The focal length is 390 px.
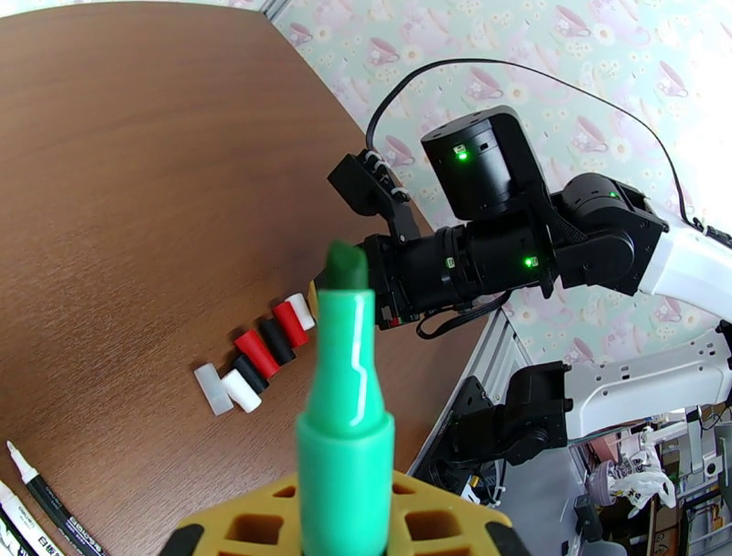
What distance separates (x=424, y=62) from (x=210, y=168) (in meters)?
0.437

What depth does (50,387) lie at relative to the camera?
0.180 metres

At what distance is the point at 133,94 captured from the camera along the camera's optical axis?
1.023ft

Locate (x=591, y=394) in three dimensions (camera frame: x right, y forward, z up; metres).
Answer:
(0.228, 0.294, -0.097)

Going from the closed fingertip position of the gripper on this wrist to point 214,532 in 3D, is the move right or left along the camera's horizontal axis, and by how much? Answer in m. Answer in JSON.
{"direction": "left", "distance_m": 0.028}

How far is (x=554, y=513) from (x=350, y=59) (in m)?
0.901

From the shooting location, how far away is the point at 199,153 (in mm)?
345

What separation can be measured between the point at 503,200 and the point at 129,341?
0.265 metres

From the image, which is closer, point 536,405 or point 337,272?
point 337,272

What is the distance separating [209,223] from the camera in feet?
1.054

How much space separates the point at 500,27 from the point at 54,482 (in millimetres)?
761

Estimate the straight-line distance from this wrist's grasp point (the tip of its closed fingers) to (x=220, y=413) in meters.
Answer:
0.189

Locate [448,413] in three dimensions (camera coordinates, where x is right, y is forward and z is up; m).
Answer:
(0.119, 0.427, -0.144)

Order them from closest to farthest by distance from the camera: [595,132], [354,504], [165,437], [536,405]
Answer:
[354,504] < [165,437] < [536,405] < [595,132]

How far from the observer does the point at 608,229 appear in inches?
7.86

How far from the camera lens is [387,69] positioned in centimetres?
59.9

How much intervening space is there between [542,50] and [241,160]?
0.494m

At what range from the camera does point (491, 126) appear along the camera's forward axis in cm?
20.8

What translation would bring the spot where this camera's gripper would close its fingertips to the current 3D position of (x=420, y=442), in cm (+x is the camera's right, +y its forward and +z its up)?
(7.4, 28.9, -11.0)

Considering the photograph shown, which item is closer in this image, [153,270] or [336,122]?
[153,270]

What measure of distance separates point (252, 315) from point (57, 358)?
16.6cm

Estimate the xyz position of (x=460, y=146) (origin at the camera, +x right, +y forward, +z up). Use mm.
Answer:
(69, 215, 87)

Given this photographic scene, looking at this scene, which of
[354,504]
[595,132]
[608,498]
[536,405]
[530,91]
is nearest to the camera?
[354,504]

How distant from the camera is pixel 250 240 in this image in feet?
1.128

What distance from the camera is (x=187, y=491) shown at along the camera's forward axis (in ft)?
0.700

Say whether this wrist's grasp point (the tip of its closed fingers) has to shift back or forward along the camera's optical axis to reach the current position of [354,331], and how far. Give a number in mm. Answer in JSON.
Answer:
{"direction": "back", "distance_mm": 40}

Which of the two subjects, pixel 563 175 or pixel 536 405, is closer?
pixel 536 405
